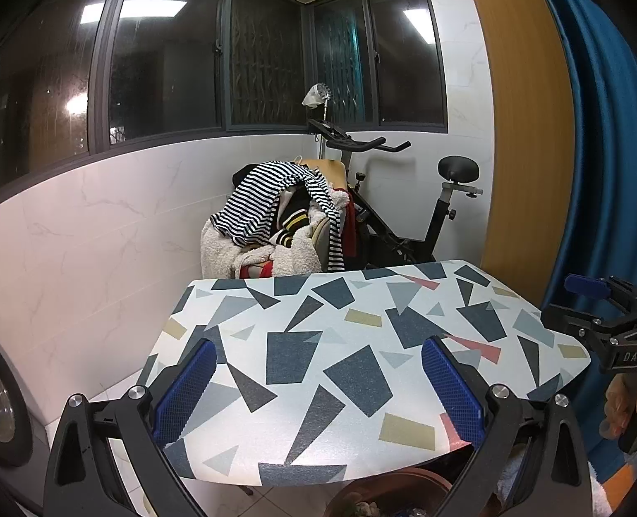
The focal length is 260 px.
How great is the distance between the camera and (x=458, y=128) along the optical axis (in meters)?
1.11

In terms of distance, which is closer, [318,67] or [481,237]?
[481,237]

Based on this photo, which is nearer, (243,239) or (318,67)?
(243,239)

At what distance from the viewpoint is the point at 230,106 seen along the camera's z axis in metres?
1.23

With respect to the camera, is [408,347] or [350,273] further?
[350,273]

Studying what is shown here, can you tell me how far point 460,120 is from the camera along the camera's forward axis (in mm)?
1082

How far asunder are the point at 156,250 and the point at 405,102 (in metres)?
1.62

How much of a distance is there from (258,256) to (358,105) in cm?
142.4

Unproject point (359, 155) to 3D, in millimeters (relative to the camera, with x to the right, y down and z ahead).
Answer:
(267, -677, 1563)

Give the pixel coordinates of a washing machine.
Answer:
(5, 408)

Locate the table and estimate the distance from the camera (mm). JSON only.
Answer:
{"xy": [319, 322], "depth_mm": 562}

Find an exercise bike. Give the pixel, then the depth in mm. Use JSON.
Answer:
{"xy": [436, 224], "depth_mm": 1138}

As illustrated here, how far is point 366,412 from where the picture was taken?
337mm

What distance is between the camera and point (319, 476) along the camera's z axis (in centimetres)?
24.4

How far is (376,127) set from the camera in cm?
150.1

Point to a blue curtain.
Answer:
[600, 156]

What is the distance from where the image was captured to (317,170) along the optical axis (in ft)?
3.57

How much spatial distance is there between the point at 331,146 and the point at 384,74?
809 mm

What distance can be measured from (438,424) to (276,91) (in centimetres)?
201.9

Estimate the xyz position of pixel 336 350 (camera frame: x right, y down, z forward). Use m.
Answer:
(0.036, 0.180, 0.476)

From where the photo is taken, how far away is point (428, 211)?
1389mm
